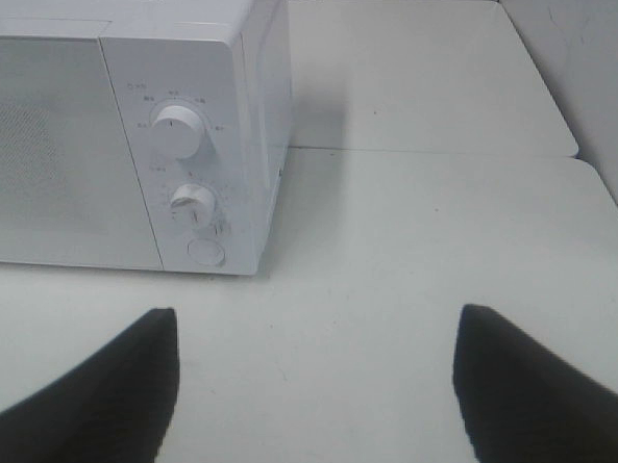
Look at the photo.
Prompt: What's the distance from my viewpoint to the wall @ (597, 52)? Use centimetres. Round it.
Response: ~66 cm

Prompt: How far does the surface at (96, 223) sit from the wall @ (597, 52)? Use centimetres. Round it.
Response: ~63 cm

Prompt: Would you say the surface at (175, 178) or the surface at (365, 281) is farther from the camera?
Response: the surface at (365, 281)

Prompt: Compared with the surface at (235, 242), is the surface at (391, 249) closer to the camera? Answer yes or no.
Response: no

